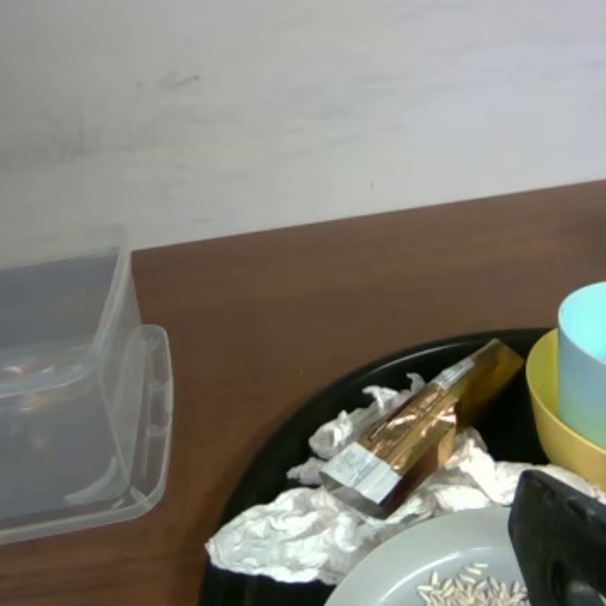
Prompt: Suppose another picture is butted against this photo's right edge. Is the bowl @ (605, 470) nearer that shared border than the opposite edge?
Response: Yes

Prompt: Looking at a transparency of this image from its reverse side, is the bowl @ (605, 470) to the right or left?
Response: Left

